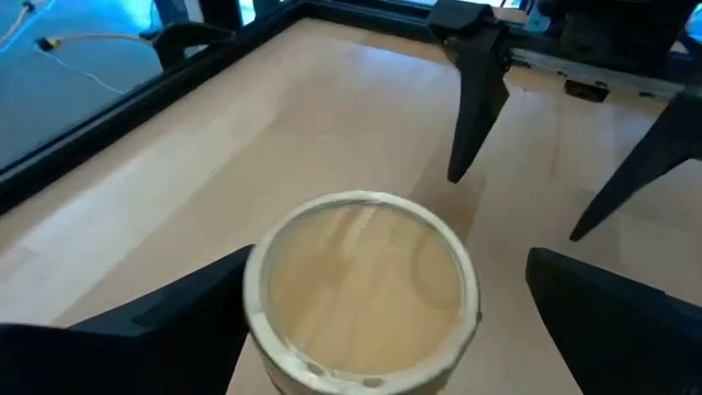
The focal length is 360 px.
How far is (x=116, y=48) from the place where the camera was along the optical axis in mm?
2365

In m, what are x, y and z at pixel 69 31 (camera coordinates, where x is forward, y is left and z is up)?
(2.503, 2.026, 1.211)

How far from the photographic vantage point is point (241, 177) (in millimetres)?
270

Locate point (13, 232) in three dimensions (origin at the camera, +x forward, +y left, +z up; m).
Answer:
(0.230, 0.223, -0.020)

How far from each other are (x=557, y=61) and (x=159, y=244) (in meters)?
0.260

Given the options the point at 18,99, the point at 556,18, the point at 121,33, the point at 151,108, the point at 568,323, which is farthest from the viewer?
the point at 121,33

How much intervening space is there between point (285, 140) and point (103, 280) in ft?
0.532

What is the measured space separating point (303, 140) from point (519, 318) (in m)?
0.207

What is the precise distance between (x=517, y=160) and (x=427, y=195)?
91 millimetres

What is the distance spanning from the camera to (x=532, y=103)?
0.351 meters

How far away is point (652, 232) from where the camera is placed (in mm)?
243

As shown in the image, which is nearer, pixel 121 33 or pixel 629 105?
pixel 629 105

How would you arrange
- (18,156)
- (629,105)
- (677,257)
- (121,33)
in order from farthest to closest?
(121,33) → (629,105) → (18,156) → (677,257)

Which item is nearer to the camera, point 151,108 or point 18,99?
point 151,108

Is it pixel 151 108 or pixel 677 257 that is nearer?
pixel 677 257

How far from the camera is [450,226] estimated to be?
0.796ft

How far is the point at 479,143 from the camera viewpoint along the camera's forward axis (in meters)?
0.222

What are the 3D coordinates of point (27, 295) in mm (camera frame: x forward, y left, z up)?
(201, 186, -54)

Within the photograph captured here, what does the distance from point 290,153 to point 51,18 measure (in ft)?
11.503

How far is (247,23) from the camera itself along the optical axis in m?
0.427

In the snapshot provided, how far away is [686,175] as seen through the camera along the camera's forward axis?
0.284 m

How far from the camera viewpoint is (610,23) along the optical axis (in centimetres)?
16.9

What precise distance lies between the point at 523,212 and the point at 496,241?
3.8 centimetres
